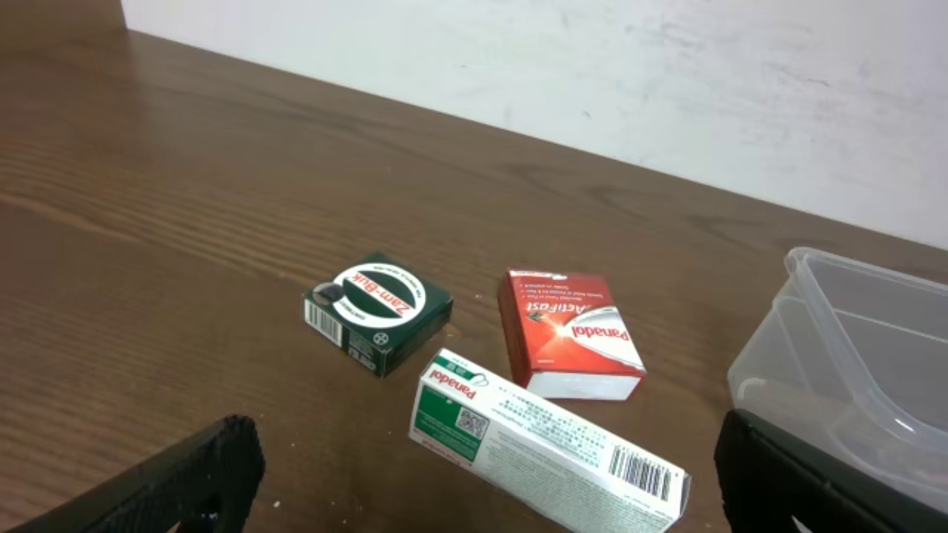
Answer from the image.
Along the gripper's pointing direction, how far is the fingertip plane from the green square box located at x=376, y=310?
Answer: Approximately 6.7 in
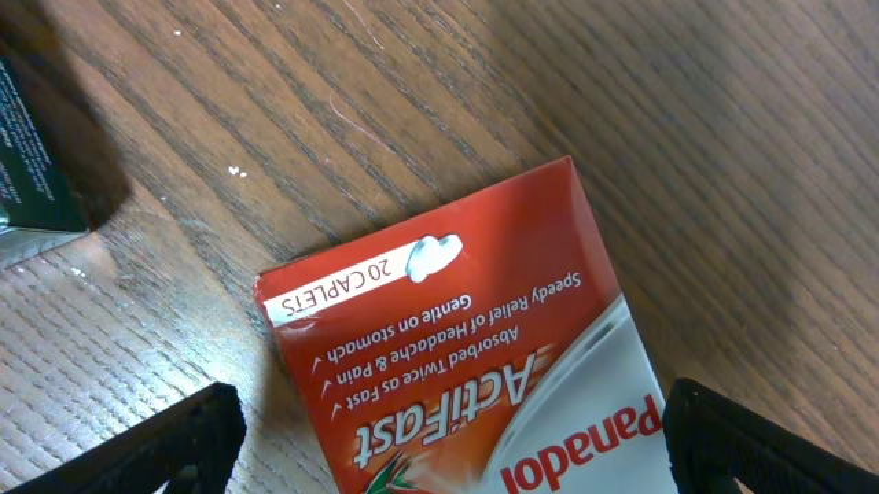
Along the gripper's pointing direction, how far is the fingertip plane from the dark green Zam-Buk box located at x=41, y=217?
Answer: Approximately 0.6 in
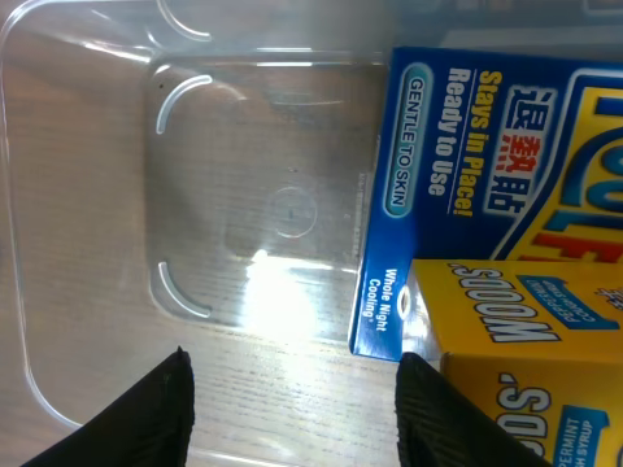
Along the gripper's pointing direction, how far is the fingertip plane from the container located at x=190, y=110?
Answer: Approximately 3.9 in
